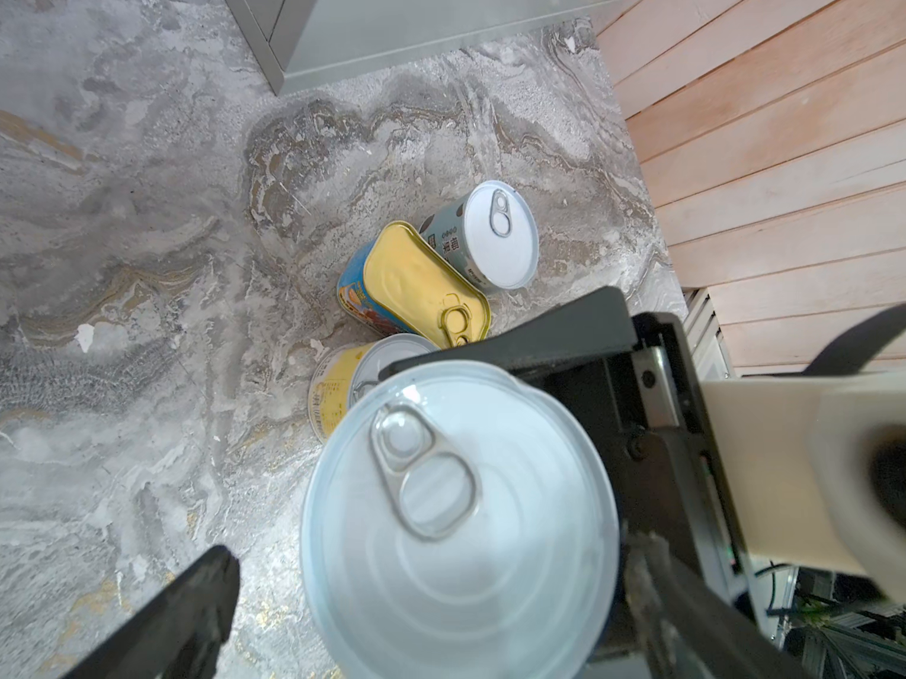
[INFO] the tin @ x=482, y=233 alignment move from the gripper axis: 4.1cm to the right; 2.2cm up
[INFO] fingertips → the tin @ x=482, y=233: 22.2cm
